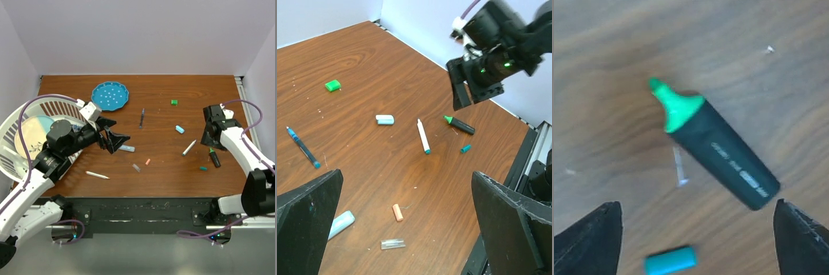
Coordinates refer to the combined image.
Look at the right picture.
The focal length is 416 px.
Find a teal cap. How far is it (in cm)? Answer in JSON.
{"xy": [671, 261], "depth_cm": 24.9}
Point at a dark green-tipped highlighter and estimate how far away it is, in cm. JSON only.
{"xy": [718, 146], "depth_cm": 22.4}
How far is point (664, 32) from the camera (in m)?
0.214
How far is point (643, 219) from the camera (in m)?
0.246
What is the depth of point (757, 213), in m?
0.259
